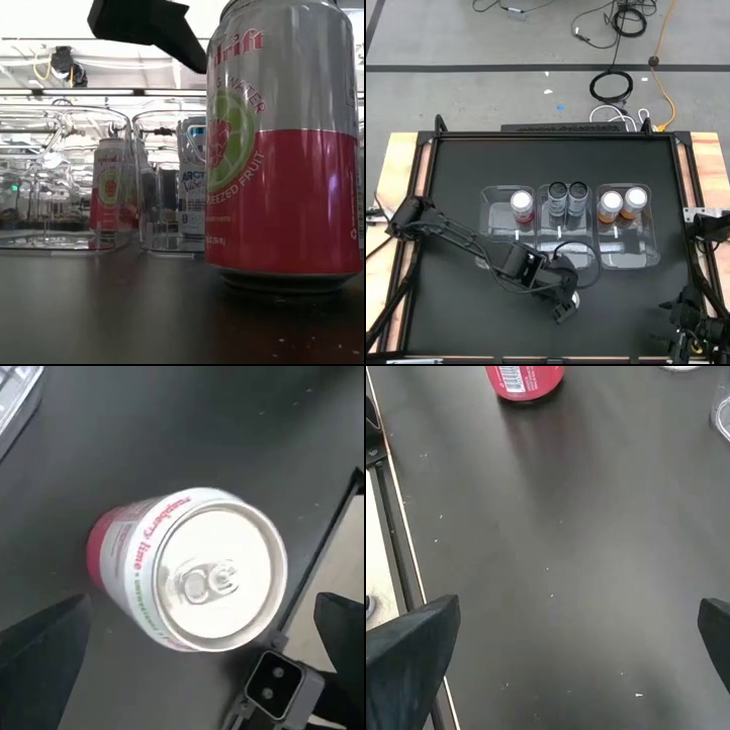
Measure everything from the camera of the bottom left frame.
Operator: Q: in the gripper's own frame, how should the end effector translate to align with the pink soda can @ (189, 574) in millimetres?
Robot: 4 mm left; 10 mm up
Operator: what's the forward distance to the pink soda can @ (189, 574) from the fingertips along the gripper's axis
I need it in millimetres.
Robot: 6 mm
